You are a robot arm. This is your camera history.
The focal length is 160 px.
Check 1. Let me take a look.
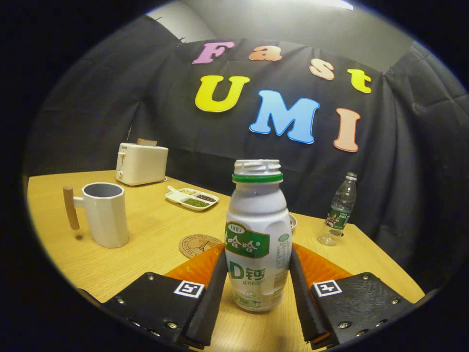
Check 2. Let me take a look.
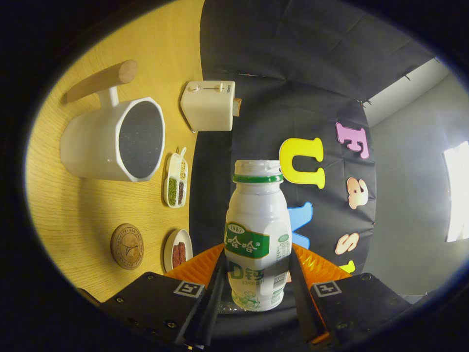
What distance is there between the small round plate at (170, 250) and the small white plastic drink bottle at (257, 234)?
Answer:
About 417 millimetres.
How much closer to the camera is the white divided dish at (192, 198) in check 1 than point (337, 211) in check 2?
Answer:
288 millimetres.
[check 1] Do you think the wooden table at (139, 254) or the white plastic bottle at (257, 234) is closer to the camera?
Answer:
The white plastic bottle.
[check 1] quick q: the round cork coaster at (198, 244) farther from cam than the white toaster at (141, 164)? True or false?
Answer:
False.
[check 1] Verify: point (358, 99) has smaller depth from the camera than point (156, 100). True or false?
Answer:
True.
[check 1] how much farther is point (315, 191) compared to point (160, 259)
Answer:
About 594 millimetres.
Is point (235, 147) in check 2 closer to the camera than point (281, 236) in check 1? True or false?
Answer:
False.
